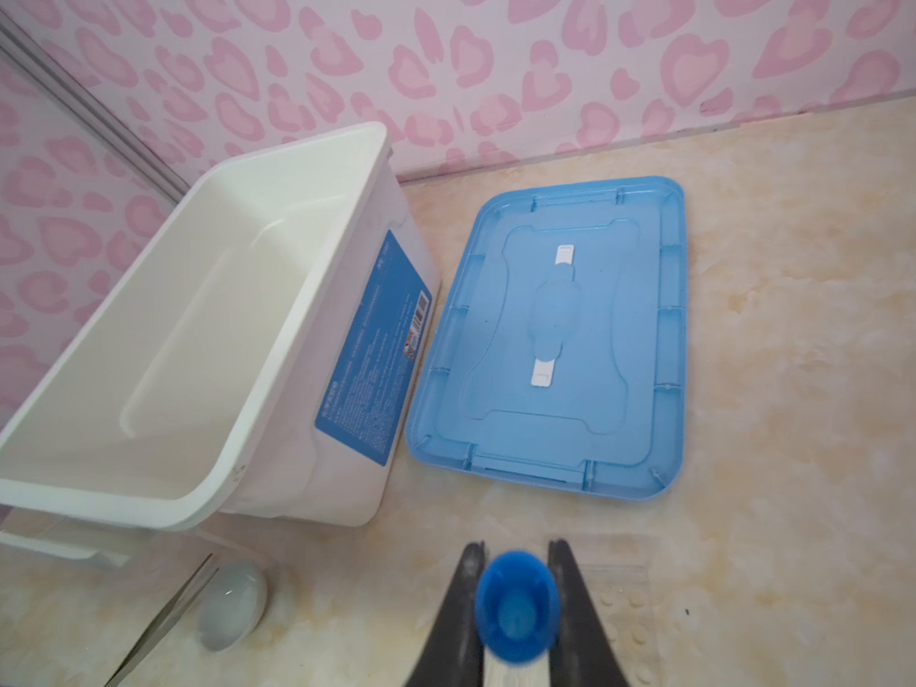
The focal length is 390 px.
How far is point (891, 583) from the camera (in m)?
0.231
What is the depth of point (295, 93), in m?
0.560
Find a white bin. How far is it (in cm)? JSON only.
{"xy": [163, 427], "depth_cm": 35.5}
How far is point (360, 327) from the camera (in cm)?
31.7
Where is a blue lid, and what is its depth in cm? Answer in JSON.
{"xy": [548, 399], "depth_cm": 34.9}
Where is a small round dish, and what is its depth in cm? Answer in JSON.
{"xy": [236, 595], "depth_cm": 34.3}
